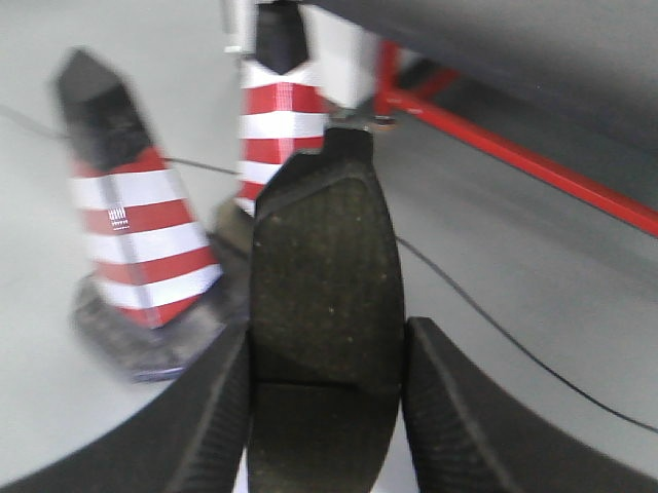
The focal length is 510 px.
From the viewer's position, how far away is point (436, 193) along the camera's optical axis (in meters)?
1.55

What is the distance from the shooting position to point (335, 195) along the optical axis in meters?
0.10

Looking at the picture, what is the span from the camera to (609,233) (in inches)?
56.20

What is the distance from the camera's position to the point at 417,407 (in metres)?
0.11

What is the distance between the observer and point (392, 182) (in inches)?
62.57

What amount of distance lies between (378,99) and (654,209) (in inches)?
33.94

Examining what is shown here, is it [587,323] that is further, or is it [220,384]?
[587,323]

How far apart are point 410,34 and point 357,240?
56.3cm

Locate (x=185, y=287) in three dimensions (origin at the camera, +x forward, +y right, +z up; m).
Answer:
(1.089, -0.305, -0.123)

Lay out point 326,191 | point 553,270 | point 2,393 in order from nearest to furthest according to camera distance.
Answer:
point 326,191, point 2,393, point 553,270

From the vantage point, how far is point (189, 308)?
3.676 feet

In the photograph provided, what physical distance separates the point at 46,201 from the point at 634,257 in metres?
1.65

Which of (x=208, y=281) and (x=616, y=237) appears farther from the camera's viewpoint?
(x=616, y=237)

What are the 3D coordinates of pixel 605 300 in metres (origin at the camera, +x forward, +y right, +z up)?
(1.284, 0.695, -0.177)

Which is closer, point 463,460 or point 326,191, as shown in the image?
point 463,460

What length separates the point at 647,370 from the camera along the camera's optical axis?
116.2cm

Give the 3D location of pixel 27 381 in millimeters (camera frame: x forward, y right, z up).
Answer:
(1129, -664, -336)

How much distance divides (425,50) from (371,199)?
22.27 inches

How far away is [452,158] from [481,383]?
163.6 centimetres

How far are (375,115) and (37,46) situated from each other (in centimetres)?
143.2

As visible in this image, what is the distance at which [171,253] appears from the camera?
3.343 ft

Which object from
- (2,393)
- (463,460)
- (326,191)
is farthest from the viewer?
(2,393)

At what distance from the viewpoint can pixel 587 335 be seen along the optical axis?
1221 millimetres
